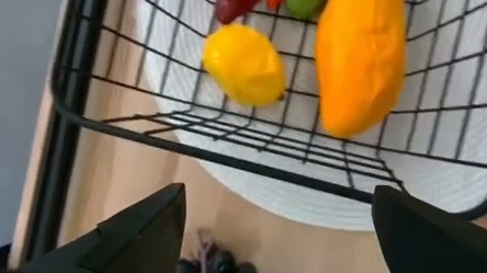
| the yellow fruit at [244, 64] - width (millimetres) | 66 |
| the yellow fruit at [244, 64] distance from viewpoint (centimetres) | 24.9 |
